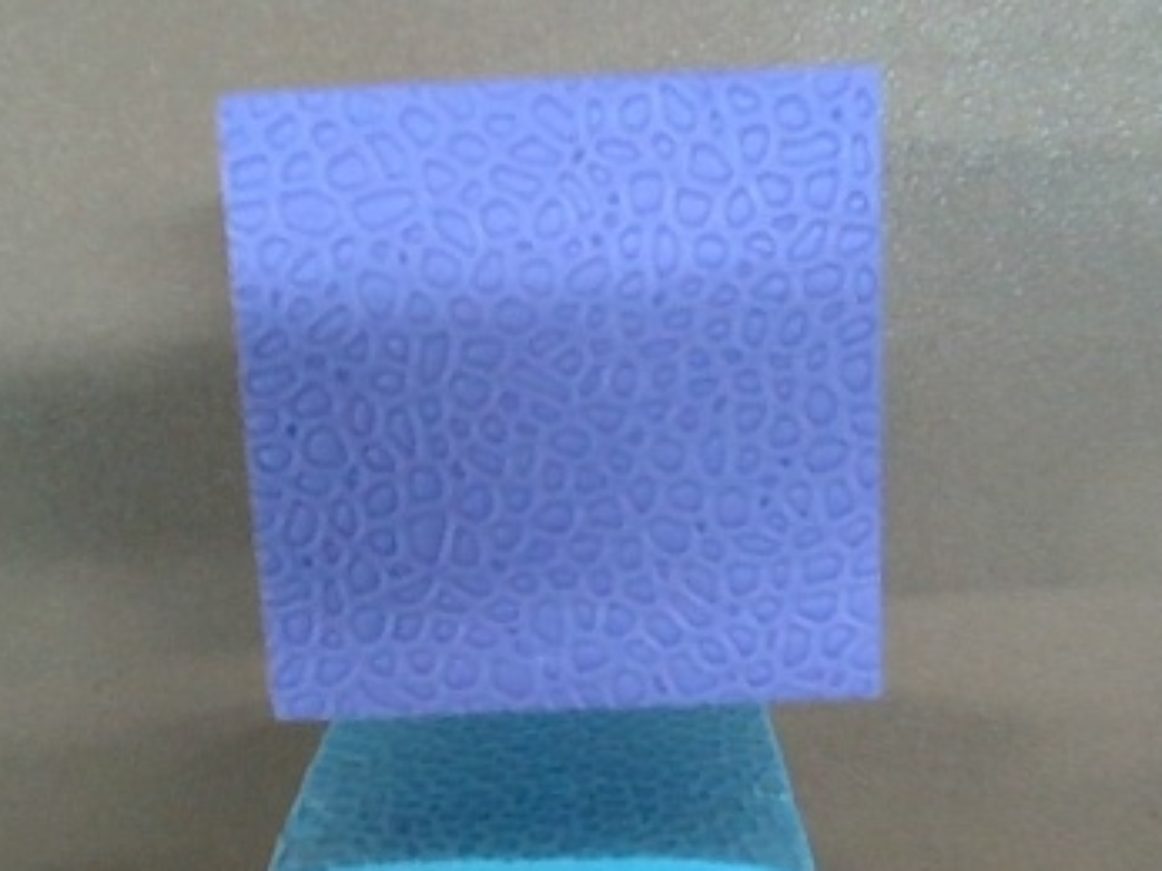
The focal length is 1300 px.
Prompt: 0.04 meters wide hole, the purple block pass or not
Reply YES or NO.
Response: NO

